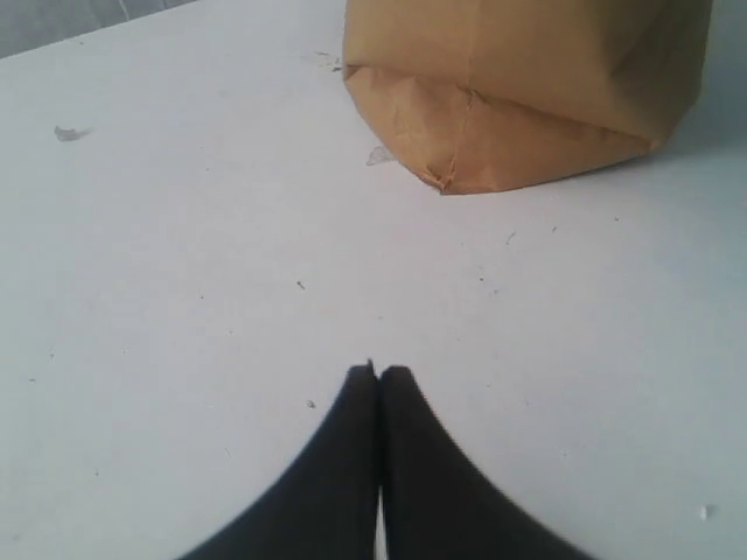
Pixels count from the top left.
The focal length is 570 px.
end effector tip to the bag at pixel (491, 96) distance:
25 centimeters
